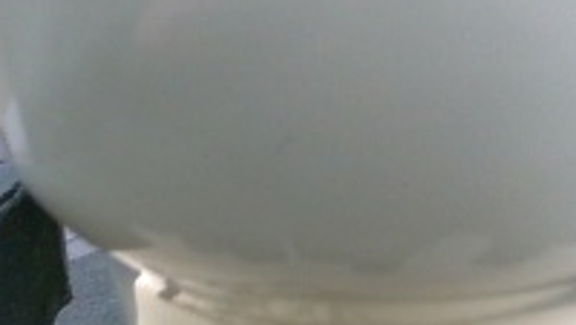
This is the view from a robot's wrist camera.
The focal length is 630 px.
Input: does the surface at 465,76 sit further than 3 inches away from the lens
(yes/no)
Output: No.
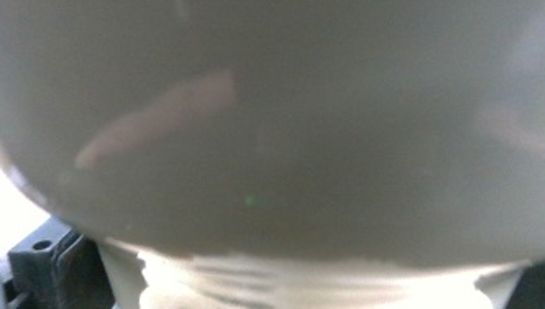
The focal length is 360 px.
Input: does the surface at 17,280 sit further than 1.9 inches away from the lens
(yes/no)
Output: Yes.
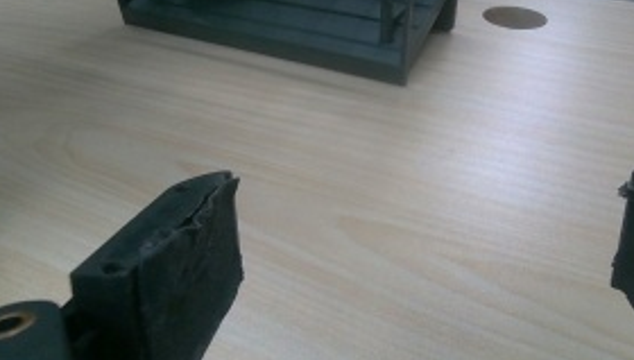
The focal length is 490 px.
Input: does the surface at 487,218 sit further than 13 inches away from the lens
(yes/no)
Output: No.
